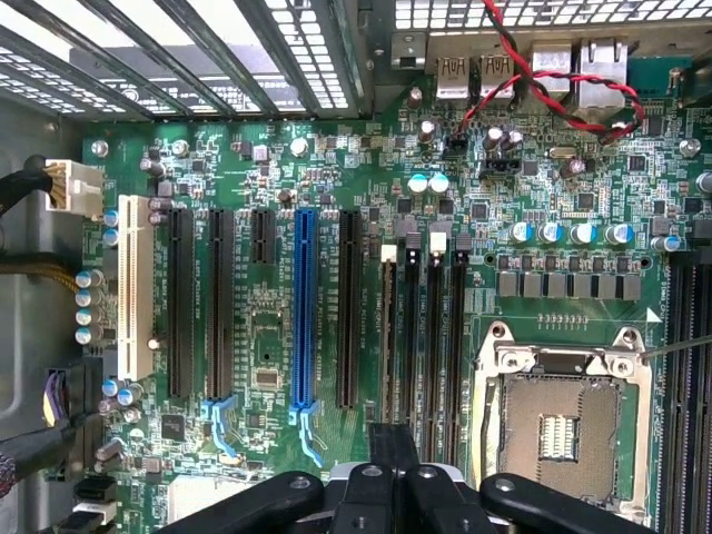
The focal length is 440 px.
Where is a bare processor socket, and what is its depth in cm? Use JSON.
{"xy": [563, 428], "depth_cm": 19.6}
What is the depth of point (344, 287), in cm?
19.6
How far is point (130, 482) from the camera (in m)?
0.220
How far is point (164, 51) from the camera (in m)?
0.141
